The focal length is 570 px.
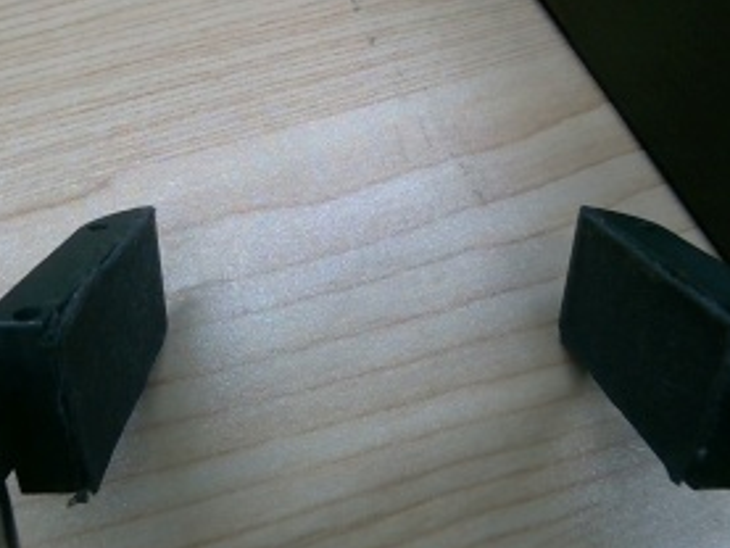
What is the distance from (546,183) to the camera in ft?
0.389

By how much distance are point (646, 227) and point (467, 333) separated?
34mm

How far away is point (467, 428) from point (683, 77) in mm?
75

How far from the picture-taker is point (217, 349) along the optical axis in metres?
0.100

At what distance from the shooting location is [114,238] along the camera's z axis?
0.075 metres

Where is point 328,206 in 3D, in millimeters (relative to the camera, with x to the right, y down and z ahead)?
(-7, -13, 113)

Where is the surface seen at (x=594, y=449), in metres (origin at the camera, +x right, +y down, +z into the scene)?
(0.038, 0.029, 0.098)

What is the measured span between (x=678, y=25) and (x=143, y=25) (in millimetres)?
111

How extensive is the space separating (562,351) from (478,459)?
0.082 feet

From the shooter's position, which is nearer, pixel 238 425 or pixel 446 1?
pixel 238 425

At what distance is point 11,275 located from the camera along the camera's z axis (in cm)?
10.2

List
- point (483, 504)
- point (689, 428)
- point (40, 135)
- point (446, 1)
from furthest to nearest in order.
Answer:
point (446, 1)
point (40, 135)
point (483, 504)
point (689, 428)

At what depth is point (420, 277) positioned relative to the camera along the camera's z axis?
4.26 inches

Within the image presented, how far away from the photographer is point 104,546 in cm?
8.6

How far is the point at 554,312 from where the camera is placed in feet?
0.353

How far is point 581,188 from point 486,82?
0.104ft

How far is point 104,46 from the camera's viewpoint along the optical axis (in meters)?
0.125

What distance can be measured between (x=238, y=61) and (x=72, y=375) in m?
0.088

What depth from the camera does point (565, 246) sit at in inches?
4.45

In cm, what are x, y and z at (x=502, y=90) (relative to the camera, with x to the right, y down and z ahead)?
(3.0, -4.1, 12.8)

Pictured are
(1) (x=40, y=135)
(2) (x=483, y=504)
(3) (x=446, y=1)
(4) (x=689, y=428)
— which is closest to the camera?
(4) (x=689, y=428)

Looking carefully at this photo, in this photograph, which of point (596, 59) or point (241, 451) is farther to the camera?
point (596, 59)

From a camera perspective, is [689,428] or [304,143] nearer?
[689,428]
